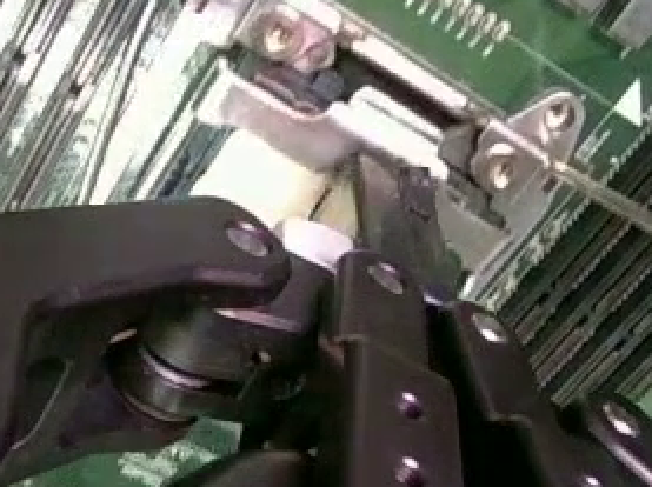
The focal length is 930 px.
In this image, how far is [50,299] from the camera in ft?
0.280

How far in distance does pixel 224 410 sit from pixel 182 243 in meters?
0.022

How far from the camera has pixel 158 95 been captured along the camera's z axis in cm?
16.0

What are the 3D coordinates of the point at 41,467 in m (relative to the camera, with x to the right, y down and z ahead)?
(-0.030, 0.024, 0.096)

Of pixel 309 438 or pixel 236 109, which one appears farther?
pixel 236 109

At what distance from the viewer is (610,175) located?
0.570 ft

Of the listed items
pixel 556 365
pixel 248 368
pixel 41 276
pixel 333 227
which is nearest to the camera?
pixel 41 276

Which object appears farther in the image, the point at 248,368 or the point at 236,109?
the point at 236,109

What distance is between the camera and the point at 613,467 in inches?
3.99

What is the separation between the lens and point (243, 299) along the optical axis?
10.8cm

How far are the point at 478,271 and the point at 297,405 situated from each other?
0.073 meters

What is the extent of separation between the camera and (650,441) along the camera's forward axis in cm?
11.7

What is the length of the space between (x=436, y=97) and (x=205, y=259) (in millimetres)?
69

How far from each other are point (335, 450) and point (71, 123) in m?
0.098

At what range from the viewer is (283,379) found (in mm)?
115

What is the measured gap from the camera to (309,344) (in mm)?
114

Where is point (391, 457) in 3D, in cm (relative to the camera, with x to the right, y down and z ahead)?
(0.6, 1.9, 8.3)

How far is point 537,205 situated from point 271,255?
7.6 centimetres

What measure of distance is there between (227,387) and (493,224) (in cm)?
6.9

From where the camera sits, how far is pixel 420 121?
6.37 inches

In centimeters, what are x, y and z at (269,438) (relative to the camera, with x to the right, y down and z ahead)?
(-0.7, 2.4, 11.4)

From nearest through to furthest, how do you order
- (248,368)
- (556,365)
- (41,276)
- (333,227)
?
(41,276) < (248,368) < (333,227) < (556,365)

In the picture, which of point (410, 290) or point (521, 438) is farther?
point (410, 290)
